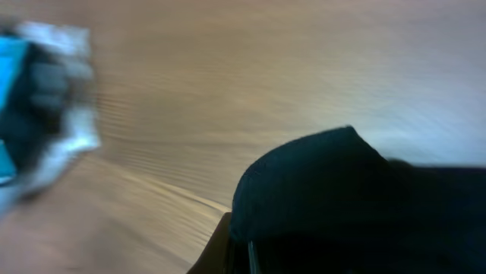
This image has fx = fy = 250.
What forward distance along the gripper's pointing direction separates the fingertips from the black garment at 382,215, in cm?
8.6 cm
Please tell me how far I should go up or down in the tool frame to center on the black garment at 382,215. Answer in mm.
down 73 mm
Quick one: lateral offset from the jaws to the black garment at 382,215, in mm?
right 117 mm
